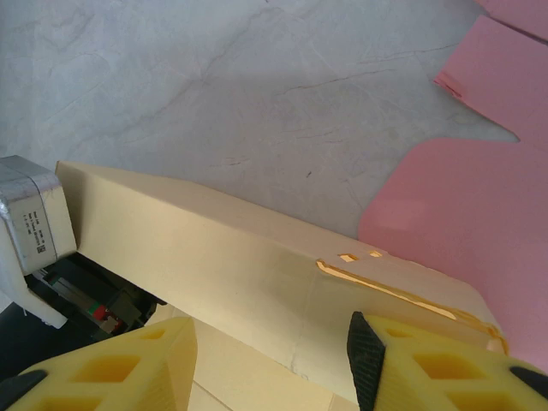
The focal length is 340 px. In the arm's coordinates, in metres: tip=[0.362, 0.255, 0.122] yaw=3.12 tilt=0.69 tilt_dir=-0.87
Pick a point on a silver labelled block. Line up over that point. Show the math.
Silver labelled block: at (30, 228)
Spot straight below the gripper: (297, 319)
Error right in the picture: about -0.107 m
Error up in the picture: about 0.030 m
Picture right, in the arm's axes = (cos(yaw), sin(yaw)) = (cos(3.12), sin(3.12)) = (-1.000, 0.022)
Picture up, in the arm's axes = (-sin(yaw), cos(yaw)) = (-0.022, -1.000)
Move = error right * picture right + error up * picture up = -0.107 * (-1.000, 0.022) + 0.030 * (-0.022, -1.000) = (0.106, -0.032) m
Target = tip + move = (0.362, 0.255) + (0.106, -0.032) = (0.468, 0.223) m
Length of the move = sqrt(0.106^2 + (-0.032)^2) = 0.111 m
Lined up before the move (within 0.02 m)? 0.111 >= 0.02, so no
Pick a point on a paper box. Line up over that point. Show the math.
Paper box: at (231, 256)
Spot straight below the gripper: (297, 319)
Error right in the picture: about -0.024 m
Error up in the picture: about 0.018 m
Picture right, in the arm's axes = (cos(yaw), sin(yaw)) = (cos(3.12), sin(3.12)) = (-1.000, 0.022)
Picture up, in the arm's axes = (-sin(yaw), cos(yaw)) = (-0.022, -1.000)
Move = error right * picture right + error up * picture up = -0.024 * (-1.000, 0.022) + 0.018 * (-0.022, -1.000) = (0.024, -0.019) m
Target = tip + move = (0.362, 0.255) + (0.024, -0.019) = (0.386, 0.236) m
Length of the move = sqrt(0.024^2 + (-0.019)^2) = 0.031 m
Lined up before the move (within 0.02 m)? 0.031 >= 0.02, so no
